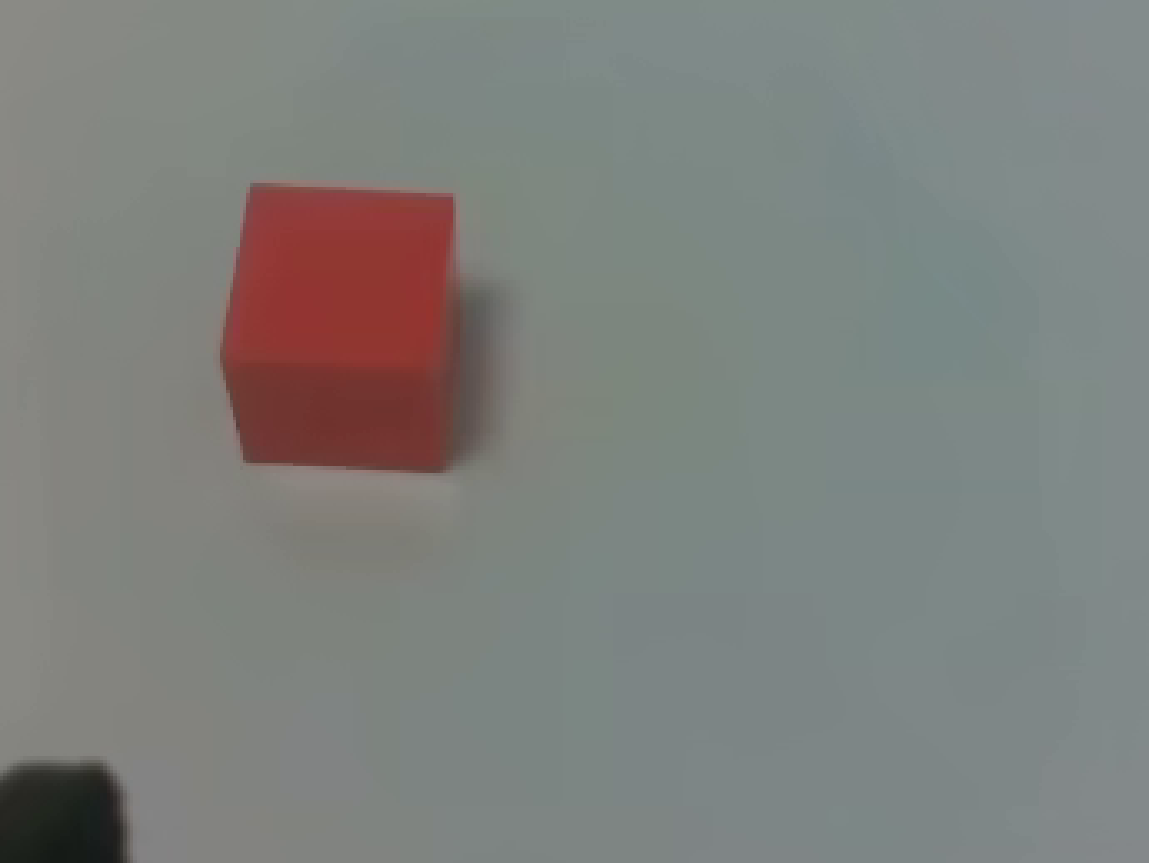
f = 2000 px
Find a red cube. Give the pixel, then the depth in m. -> (344, 328), 0.376 m
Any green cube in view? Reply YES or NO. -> NO.
